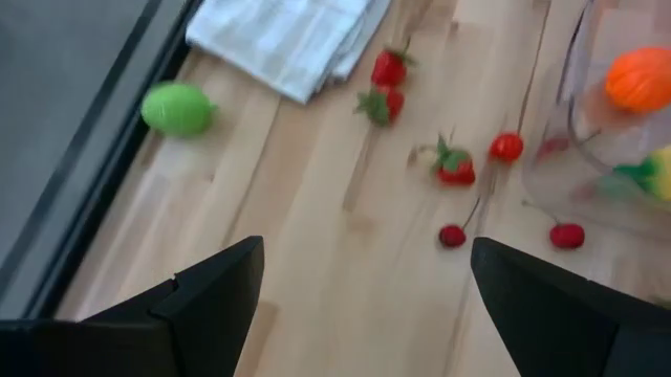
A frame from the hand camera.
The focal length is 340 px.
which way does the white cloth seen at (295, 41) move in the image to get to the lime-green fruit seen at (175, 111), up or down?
down
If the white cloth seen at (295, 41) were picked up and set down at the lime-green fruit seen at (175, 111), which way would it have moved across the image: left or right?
left
